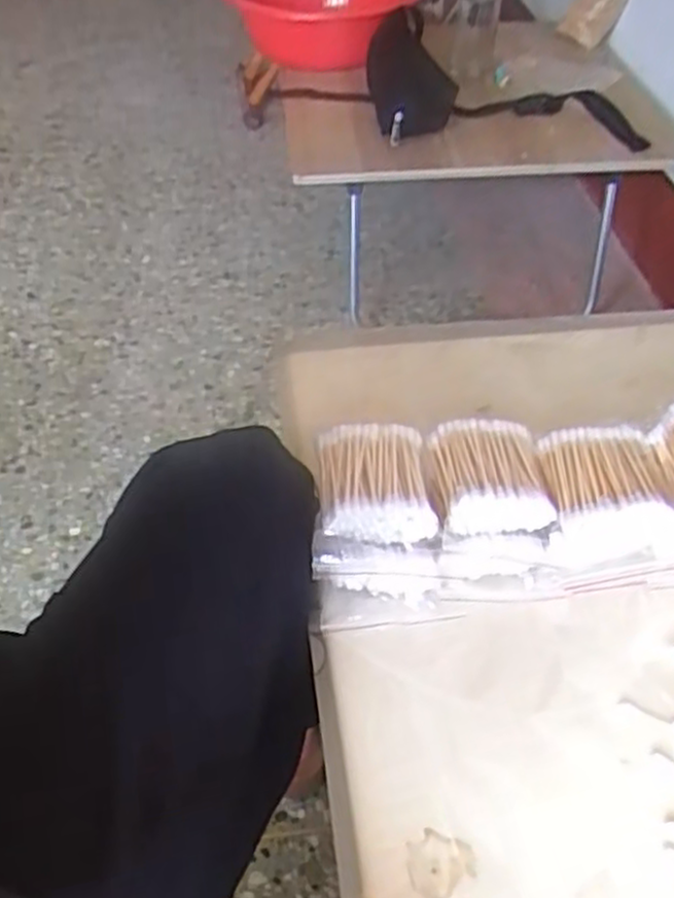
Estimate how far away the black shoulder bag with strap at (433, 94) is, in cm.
117.7
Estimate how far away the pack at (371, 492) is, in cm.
43.6
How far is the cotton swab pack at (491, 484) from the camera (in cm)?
44.6
